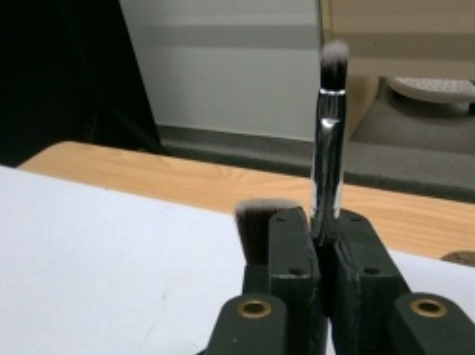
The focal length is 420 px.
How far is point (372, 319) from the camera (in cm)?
7.8
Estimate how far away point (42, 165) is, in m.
0.52
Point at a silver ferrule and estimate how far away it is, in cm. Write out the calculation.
Pixel: (327, 165)
Opposite edges: (323, 245), (331, 92)
Size in pixels = √((331 - 323)² + (245 - 92)²) = 153 px
Real size ≈ 3.4 cm
Depth = focal length · real size / size in pixels = 420 · 3.4 / 153 = 9.3 cm
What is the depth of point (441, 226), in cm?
34.3
